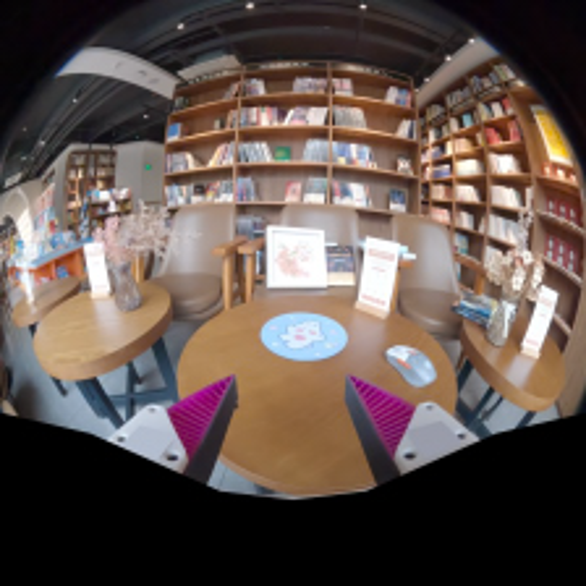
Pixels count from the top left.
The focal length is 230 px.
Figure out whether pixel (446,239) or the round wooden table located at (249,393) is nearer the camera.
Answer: the round wooden table located at (249,393)
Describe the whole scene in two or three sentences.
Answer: A gripper with magenta ridged fingers reaches over a wooden table in what looks like a bookshop or reading area. The table holds several small items, and more tables with dried flowers in vases stand to either side. Chairs and tall shelves full of books fill the background.
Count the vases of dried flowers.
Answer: There are two vases of dried flowers.
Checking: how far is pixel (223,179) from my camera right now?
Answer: roughly 83.4 inches
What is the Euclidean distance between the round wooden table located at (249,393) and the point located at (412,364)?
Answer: roughly 12.0 inches
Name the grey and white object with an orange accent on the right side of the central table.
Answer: It is a computer mouse.
